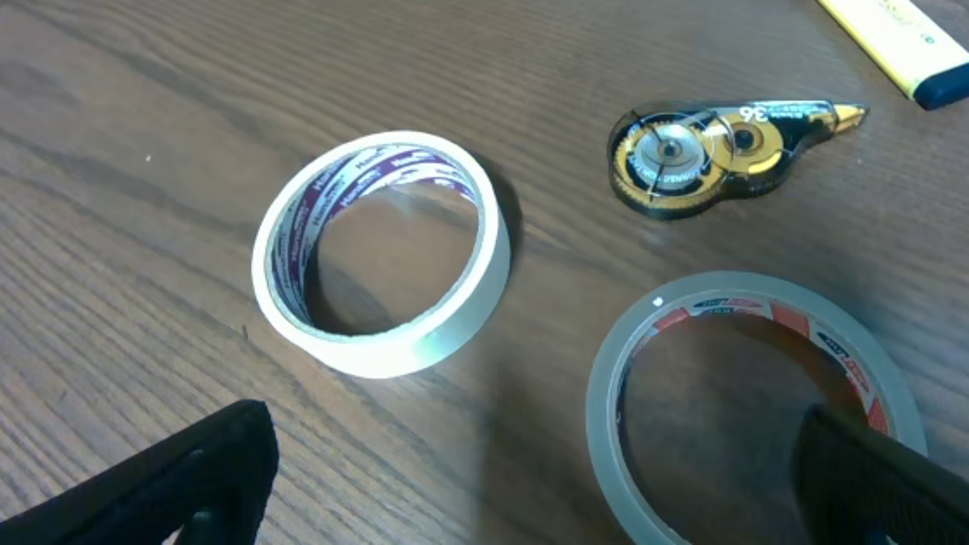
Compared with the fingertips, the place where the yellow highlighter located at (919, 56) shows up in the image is higher.
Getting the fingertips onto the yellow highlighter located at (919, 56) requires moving 15.2cm to the right, 3.8cm up and 15.5cm forward.
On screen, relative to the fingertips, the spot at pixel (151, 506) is lower.
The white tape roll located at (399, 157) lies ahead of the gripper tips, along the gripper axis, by 14.6cm.
